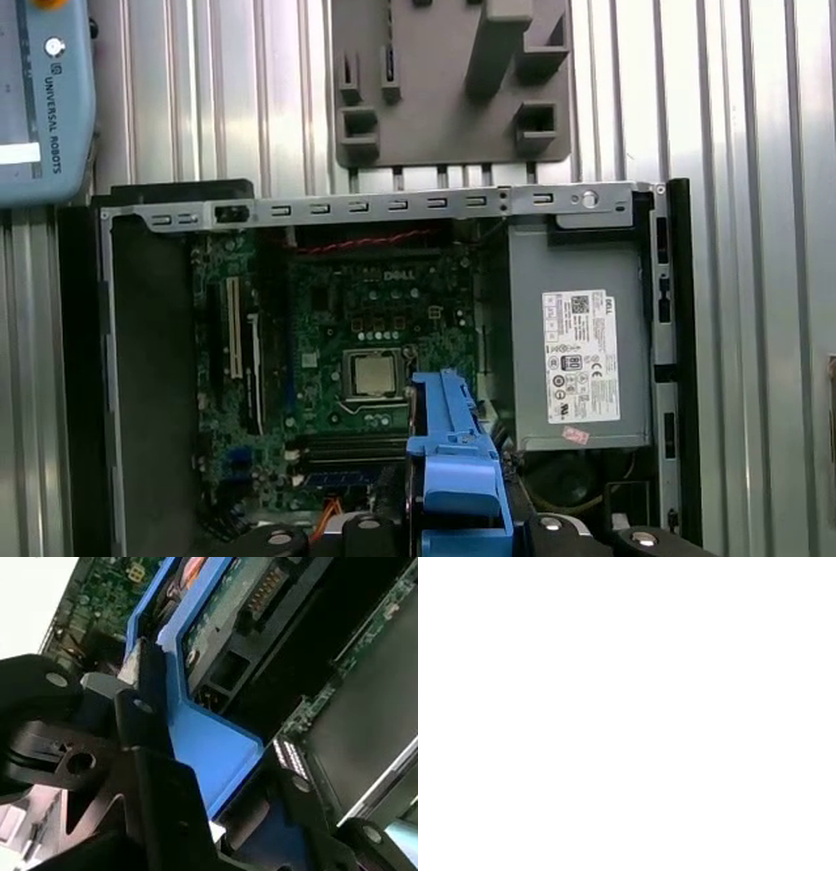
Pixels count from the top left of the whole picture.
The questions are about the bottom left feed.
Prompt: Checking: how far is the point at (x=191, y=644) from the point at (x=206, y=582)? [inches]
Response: About 0.8 inches apart.

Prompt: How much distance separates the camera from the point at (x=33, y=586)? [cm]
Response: Estimated at 27.9 centimetres.

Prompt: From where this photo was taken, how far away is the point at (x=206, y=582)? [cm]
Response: About 15.8 centimetres.

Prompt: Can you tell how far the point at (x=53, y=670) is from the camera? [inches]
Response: About 4.2 inches.

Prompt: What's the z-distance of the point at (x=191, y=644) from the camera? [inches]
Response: Somewhere near 6.1 inches.

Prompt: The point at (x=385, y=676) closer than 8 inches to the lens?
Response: no

